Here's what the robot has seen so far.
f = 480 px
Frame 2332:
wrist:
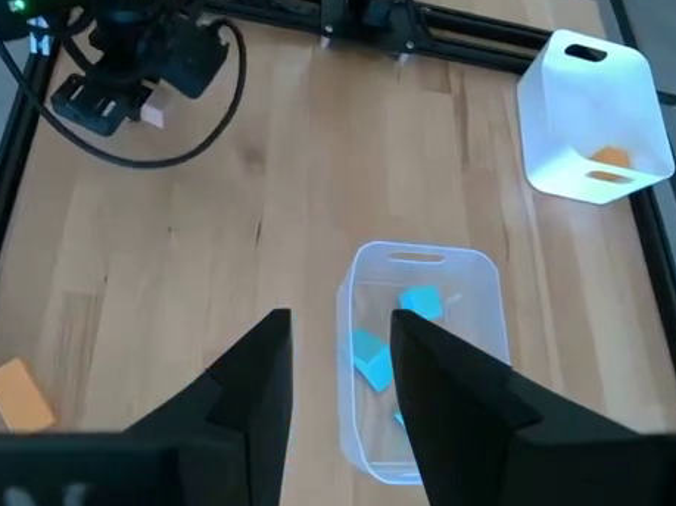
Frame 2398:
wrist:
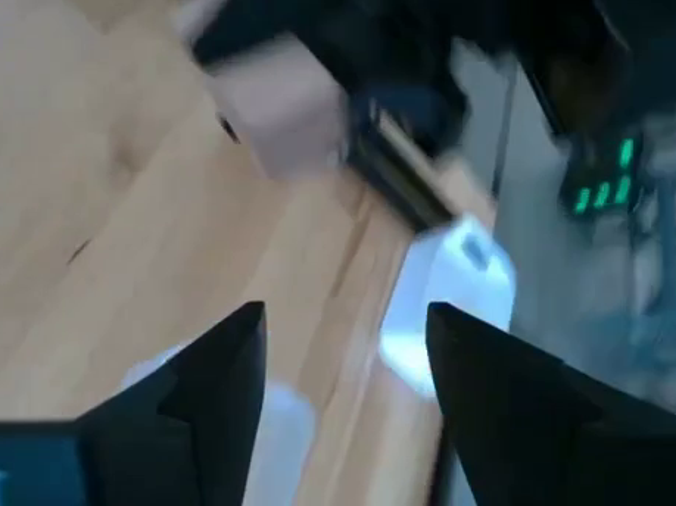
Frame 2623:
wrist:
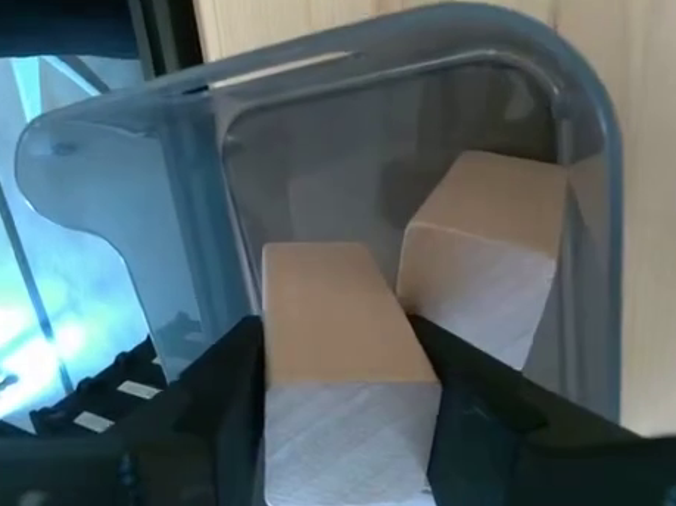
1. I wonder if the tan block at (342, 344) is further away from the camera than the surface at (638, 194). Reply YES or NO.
NO.
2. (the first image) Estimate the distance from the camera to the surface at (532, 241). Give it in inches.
The depth is 23.1 in.
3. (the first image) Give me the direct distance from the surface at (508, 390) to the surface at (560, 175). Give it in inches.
Looks like 22.7 in.
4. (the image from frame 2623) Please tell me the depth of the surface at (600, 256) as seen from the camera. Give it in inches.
I'd estimate 5.7 in.
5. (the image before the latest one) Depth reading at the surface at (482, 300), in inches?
I'd say 26.5 in.
